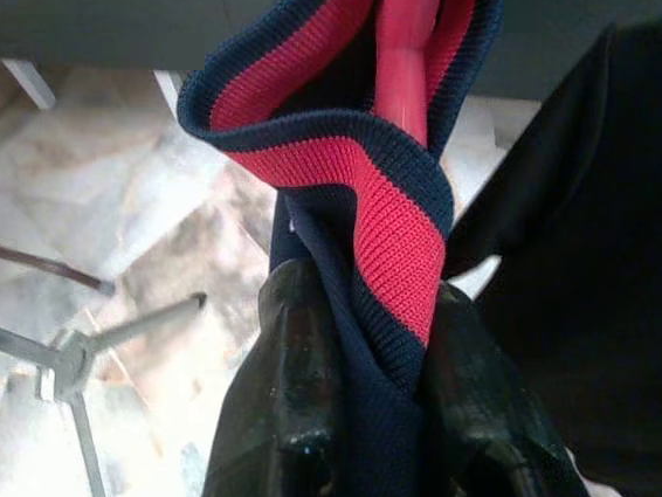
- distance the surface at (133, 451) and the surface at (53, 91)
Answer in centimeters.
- approx. 88.3 cm
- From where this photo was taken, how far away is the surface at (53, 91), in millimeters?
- approx. 1126 mm
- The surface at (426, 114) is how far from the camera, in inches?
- approx. 2.8 in
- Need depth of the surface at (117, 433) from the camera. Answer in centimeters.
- approx. 74.5 cm
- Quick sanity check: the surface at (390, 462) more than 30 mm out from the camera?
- yep
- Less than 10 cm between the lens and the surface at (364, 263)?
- yep
